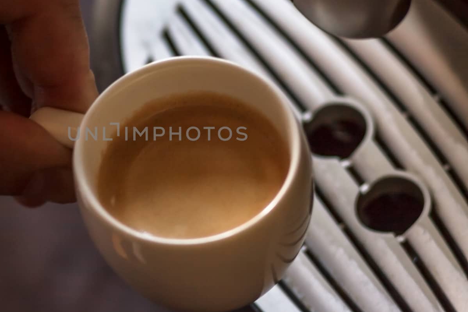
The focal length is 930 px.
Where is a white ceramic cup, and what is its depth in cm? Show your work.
Location: (193, 258)
Edges: (119, 81), (258, 296)
Size in the image = √((258 - 119)² + (296 - 81)²) = 256 px
True size ≈ 6.7 cm
Distance = focal length × true size / size in the image = 930 × 6.7 / 256 = 24.3 cm
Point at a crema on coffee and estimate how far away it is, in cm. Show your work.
Location: (193, 167)
Edges: (98, 185), (286, 148)
Size in the image = √((286 - 98)² + (185 - 148)²) = 192 px
True size ≈ 5.8 cm
Distance = focal length × true size / size in the image = 930 × 5.8 / 192 = 28.1 cm
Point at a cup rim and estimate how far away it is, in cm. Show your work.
Location: (202, 240)
Edges: (76, 180), (299, 132)
Size in the image = √((299 - 76)² + (180 - 132)²) = 228 px
True size ≈ 6.0 cm
Distance = focal length × true size / size in the image = 930 × 6.0 / 228 = 24.5 cm
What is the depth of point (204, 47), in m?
0.321
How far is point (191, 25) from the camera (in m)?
0.328
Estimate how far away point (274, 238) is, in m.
0.238
